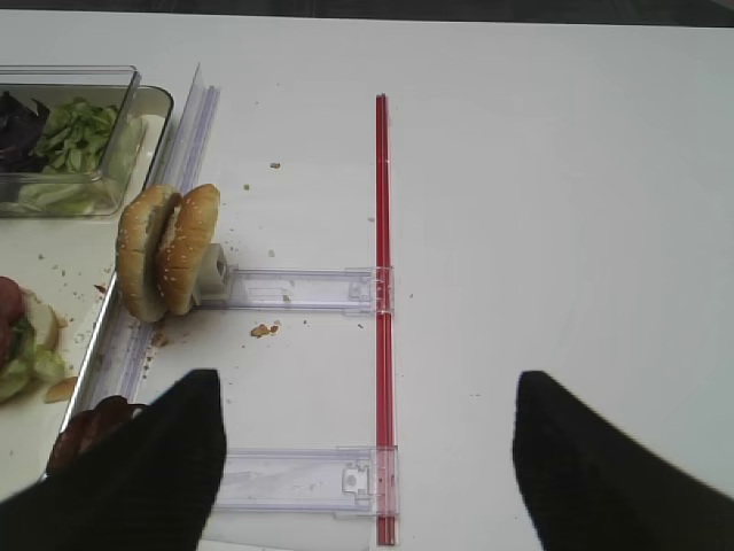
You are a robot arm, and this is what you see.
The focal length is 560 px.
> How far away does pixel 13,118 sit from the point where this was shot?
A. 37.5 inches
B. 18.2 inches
B. 18.2 inches
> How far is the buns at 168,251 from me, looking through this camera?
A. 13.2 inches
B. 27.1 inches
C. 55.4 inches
A. 13.2 inches
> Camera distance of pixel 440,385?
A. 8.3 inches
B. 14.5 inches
B. 14.5 inches
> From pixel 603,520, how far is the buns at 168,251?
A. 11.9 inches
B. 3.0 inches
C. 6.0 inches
A. 11.9 inches
